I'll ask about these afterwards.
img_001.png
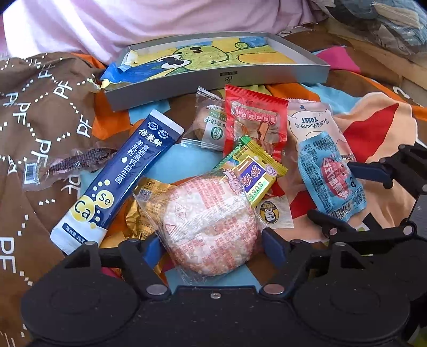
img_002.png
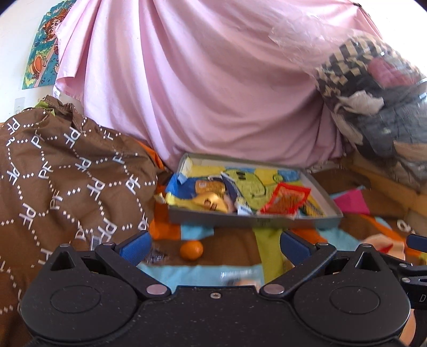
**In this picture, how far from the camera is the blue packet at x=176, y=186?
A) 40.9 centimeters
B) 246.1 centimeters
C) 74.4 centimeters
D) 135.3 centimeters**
A) 40.9 centimeters

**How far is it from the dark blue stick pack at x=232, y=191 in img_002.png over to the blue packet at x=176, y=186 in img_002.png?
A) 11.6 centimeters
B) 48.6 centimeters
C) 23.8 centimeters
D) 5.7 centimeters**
A) 11.6 centimeters

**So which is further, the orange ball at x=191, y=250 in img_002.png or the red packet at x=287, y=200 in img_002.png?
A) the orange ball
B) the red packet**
B) the red packet

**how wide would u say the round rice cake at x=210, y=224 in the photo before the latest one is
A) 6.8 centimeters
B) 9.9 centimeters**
A) 6.8 centimeters

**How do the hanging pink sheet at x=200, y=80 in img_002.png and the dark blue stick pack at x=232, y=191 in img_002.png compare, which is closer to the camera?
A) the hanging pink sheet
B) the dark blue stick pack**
B) the dark blue stick pack

